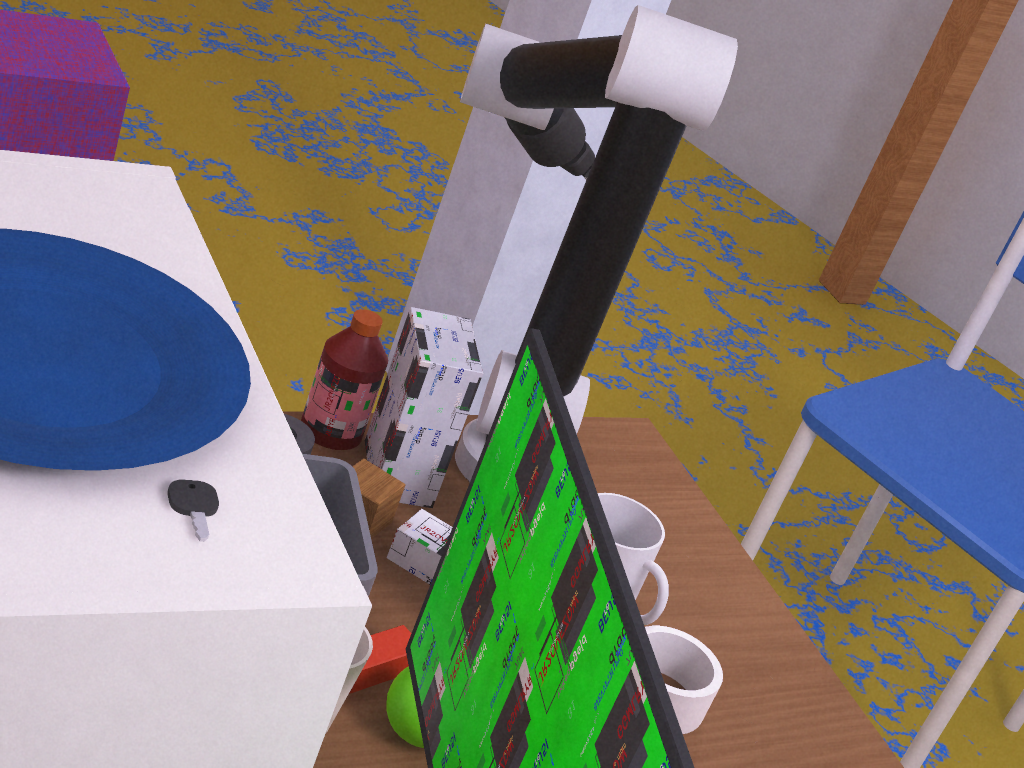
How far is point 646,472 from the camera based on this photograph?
6.323ft

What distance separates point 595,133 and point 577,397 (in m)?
0.991

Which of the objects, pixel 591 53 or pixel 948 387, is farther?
pixel 948 387

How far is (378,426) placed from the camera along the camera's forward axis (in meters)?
1.752

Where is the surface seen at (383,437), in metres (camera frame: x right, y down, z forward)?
(-0.129, 0.054, 1.723)

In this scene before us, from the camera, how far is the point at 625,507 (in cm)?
168.5

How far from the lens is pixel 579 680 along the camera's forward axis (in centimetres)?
102.2

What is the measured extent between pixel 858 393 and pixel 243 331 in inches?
66.72

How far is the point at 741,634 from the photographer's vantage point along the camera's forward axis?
5.685ft

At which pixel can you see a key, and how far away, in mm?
(194, 503), 870 mm

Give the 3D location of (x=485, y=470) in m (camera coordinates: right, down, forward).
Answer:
(-0.019, 0.063, 1.249)

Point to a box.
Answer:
[424, 402]

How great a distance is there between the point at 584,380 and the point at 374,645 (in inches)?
16.25

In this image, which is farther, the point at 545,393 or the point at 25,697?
the point at 545,393

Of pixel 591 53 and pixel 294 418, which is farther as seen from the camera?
pixel 294 418

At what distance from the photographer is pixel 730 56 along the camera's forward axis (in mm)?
1536

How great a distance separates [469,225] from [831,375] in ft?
3.712

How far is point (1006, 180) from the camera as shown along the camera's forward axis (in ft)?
12.725

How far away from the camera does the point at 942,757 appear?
8.785 ft
